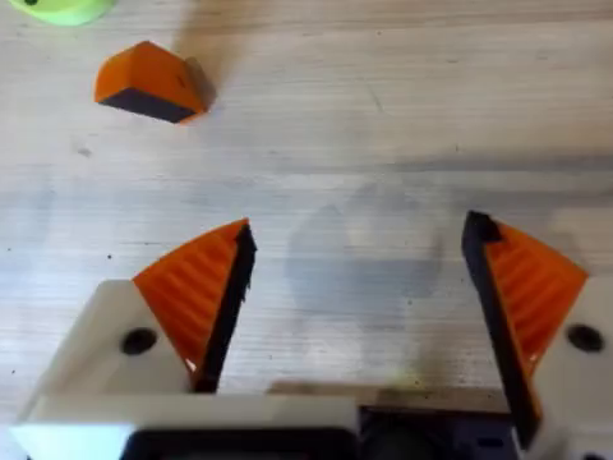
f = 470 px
Determine the additional camera distance of the spot at (511, 137) over the spot at (96, 364). approximately 16.4 cm
I'd like the distance from the camera to the spot at (144, 189). approximately 33.1 cm
Tell me the distance from the viewpoint to the spot at (522, 168). approximately 28.2 cm
Assess if the spot at (201, 327) is at a larger distance from the camera than the spot at (438, 143). Answer yes or no. no
Range to the spot at (530, 162)? approximately 28.1 cm
Now find how far the spot at (144, 189) is from the spot at (96, 364). approximately 22.9 cm
Calculate the distance from the spot at (522, 168) to the spot at (511, 137). approximately 2.1 cm
